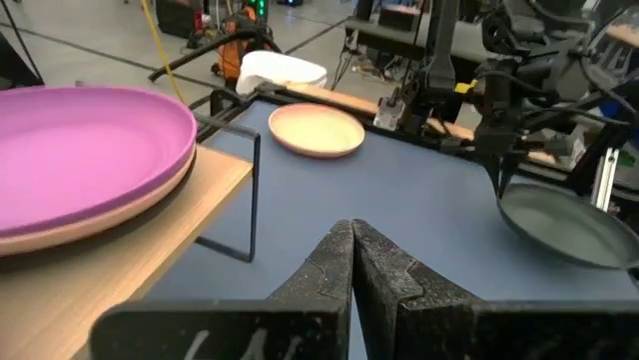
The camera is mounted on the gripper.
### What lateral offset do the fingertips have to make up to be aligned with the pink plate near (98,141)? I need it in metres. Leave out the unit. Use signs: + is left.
+0.197

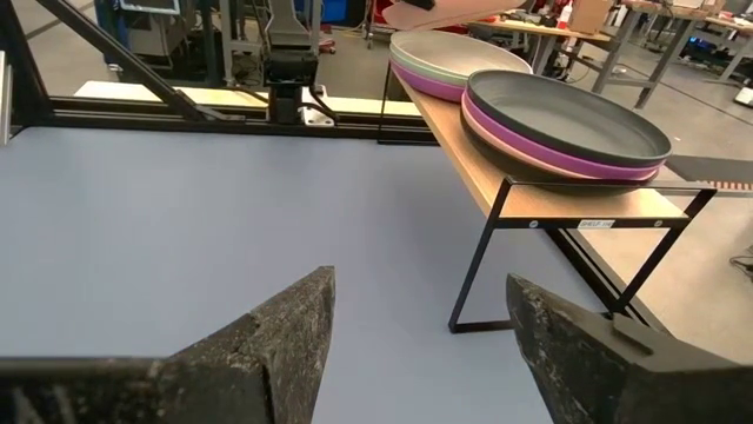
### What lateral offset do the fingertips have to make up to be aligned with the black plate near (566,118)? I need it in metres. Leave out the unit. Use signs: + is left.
-0.192

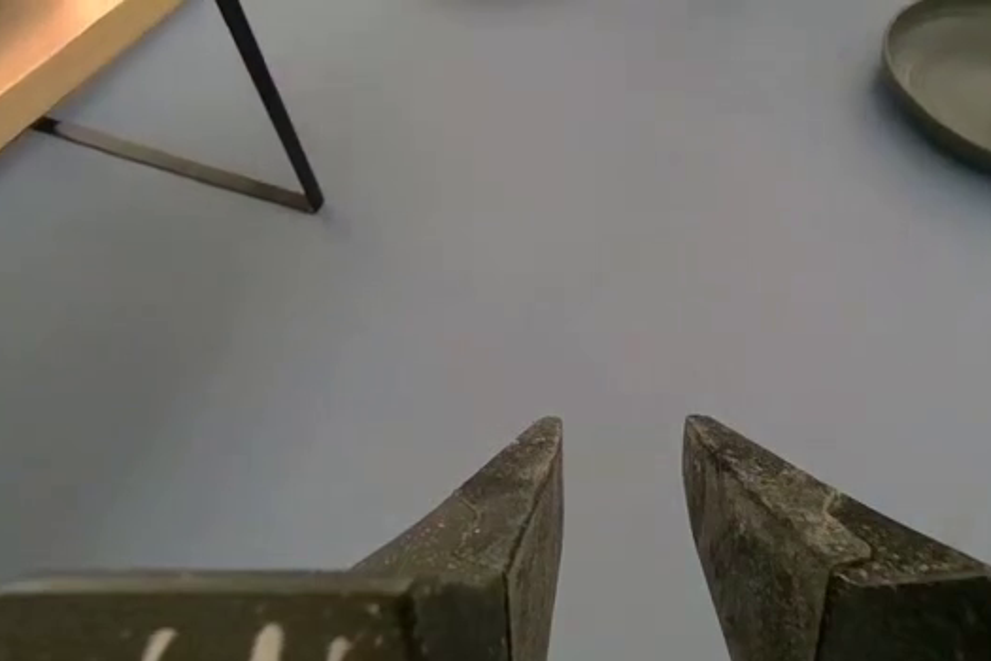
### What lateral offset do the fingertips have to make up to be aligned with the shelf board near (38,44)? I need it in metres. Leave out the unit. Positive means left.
+0.178

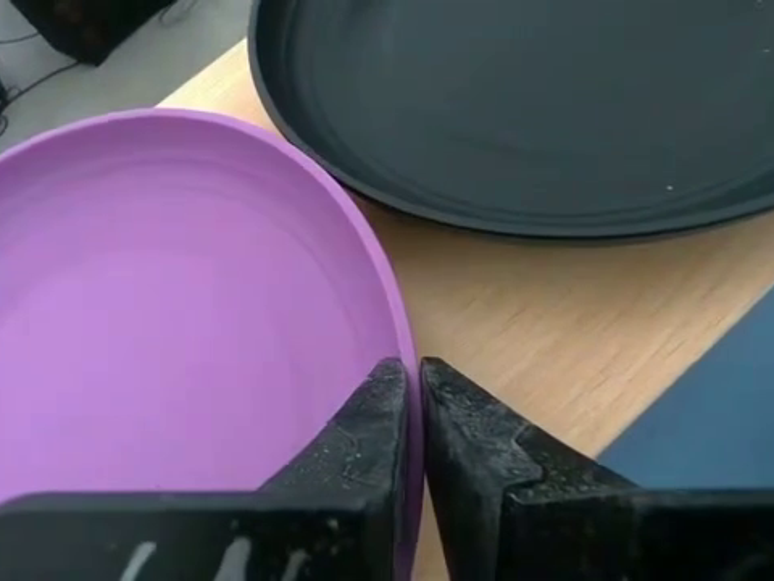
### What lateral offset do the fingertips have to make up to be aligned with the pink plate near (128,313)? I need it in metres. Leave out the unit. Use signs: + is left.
+0.084

